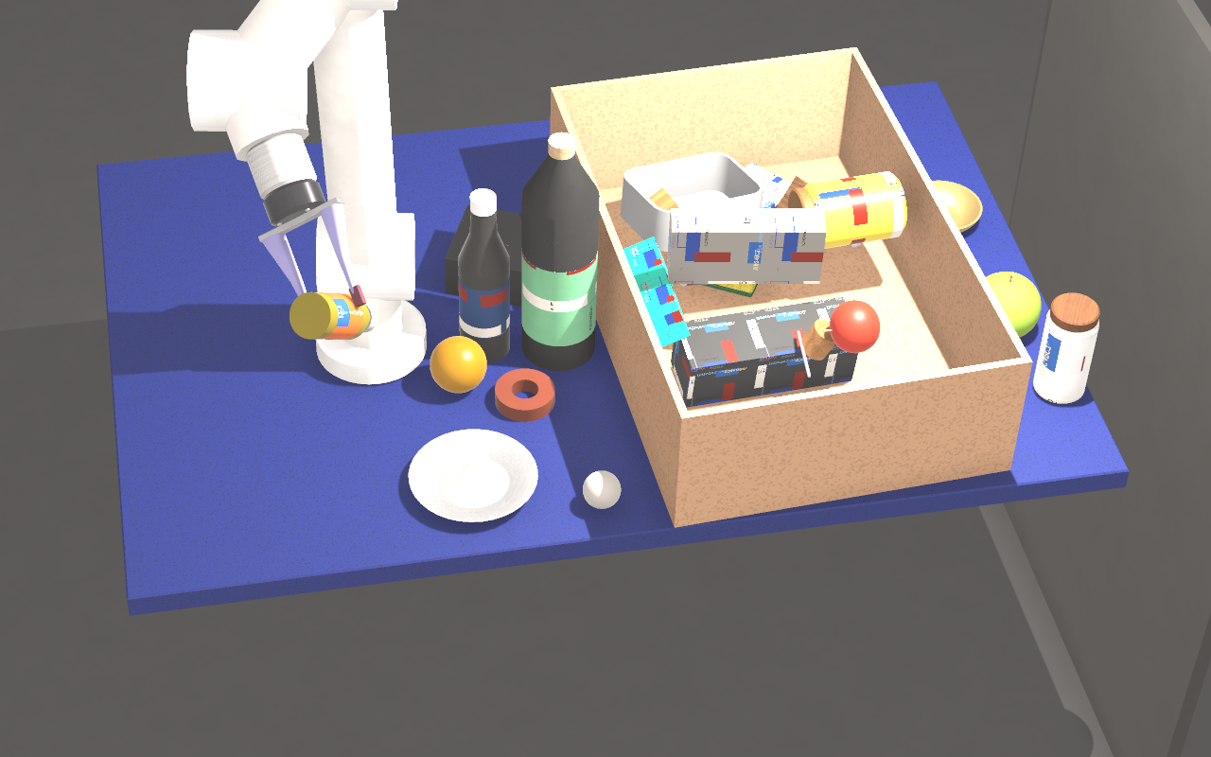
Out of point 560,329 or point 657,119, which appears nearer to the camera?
point 560,329

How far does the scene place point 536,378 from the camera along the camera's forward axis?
2.790m

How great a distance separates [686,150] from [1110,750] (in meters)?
1.049

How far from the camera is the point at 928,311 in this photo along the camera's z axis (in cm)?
288.9

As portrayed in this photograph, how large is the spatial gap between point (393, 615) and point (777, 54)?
1549mm

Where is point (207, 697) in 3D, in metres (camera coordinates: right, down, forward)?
(-0.562, 0.451, 3.362)

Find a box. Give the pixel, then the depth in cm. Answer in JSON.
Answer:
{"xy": [745, 245], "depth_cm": 271.8}

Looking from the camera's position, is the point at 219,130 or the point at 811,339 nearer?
the point at 219,130

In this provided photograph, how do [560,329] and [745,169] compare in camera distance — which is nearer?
[560,329]

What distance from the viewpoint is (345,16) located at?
2365 millimetres

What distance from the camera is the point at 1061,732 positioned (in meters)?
3.356

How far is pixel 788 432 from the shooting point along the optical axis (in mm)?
2589

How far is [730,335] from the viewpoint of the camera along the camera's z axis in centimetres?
275.9

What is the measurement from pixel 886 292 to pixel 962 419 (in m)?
0.334

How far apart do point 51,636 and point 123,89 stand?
131.3cm

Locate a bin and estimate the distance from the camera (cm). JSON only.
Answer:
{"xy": [686, 189], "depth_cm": 301.0}

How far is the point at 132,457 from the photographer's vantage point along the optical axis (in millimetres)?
2705

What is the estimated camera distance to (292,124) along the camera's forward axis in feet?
7.666

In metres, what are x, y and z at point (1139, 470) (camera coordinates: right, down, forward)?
(0.698, 0.121, 3.110)
